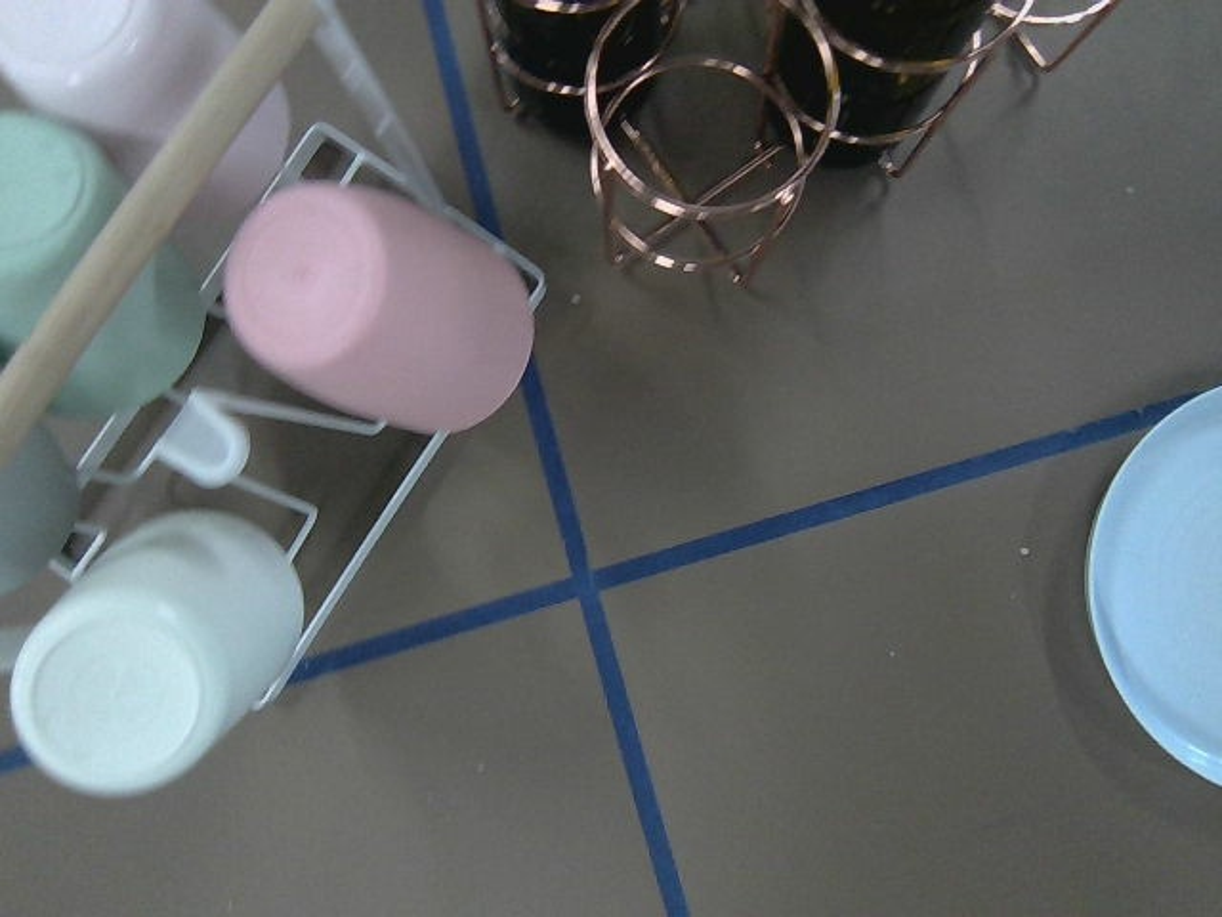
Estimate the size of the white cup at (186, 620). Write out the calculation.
True span ≈ 9.9 cm
Edge pixels: (45, 770), (267, 535)
Apparent span = √((267 − 45)² + (770 − 535)²) = 323 px
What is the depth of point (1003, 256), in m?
0.41
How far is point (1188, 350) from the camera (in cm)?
41.1
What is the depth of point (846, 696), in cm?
40.1
